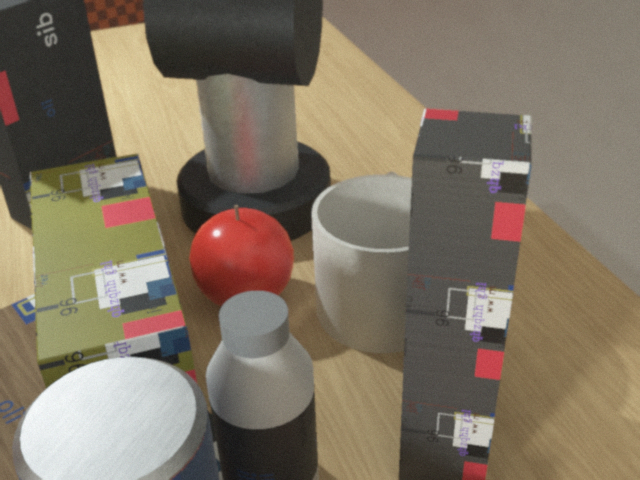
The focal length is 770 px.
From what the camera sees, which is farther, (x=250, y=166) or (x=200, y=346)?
(x=250, y=166)

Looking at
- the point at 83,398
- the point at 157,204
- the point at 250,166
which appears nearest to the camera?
the point at 83,398

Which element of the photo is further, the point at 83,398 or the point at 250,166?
the point at 250,166

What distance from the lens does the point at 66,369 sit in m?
0.392

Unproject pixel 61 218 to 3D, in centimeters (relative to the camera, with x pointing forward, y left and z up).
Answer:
(48.9, 16.5, 1.4)

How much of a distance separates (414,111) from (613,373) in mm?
366

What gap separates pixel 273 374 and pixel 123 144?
437mm

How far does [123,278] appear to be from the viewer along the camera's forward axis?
1.432ft

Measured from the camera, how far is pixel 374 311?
0.458 m

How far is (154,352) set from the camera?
0.405 m

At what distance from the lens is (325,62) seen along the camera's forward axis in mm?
855

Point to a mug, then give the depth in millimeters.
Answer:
(361, 274), 444 millimeters

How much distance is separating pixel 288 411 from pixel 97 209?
0.224 metres

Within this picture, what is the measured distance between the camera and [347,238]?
521 millimetres

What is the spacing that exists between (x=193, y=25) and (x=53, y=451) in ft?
0.980

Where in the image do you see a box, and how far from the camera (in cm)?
(460, 286), 31.7 cm

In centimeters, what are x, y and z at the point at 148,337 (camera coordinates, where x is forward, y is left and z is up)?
(39.8, 8.9, -5.0)

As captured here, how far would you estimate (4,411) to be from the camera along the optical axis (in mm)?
447

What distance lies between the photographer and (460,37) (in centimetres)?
279.0
